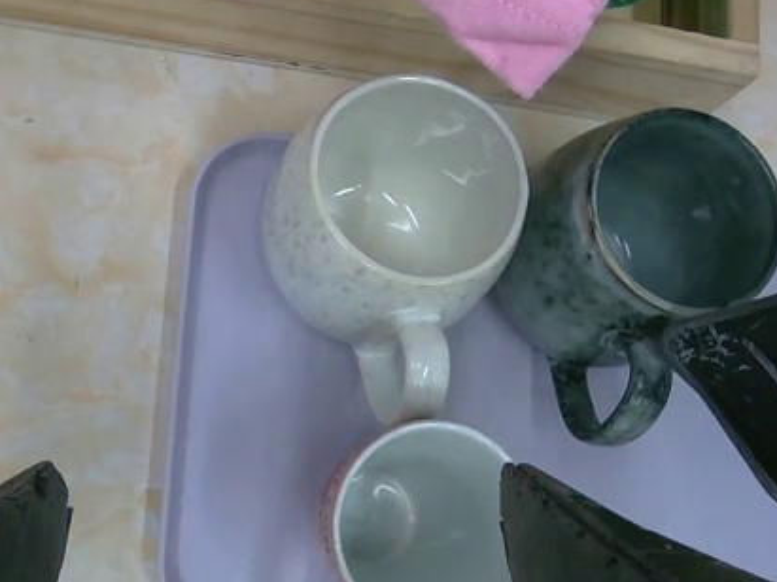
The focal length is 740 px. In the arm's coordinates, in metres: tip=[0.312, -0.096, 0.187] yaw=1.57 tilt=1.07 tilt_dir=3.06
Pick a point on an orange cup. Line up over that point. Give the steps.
Orange cup: at (422, 530)
Spot straight below the gripper: (230, 511)
Gap right in the picture ~ 0.079 m
Gap up in the picture ~ -0.008 m
Picture right, in the arm's axes = (cos(yaw), sin(yaw)) = (cos(1.57), sin(1.57)) = (0.001, 1.000)
Picture up, in the arm's axes = (-sin(yaw), cos(yaw)) = (-1.000, 0.001)
Move = gap right * picture right + gap up * picture up = 0.079 * (0.001, 1.000) + (-0.008) * (-1.000, 0.001) = (0.008, 0.079) m
New position = tip + move = (0.312, -0.096) + (0.008, 0.079) = (0.320, -0.017) m
Distance to move = sqrt(0.008**2 + 0.079**2) = 0.079 m
Lined up before moving (within 0.02 m)? 0.079 >= 0.02, so no
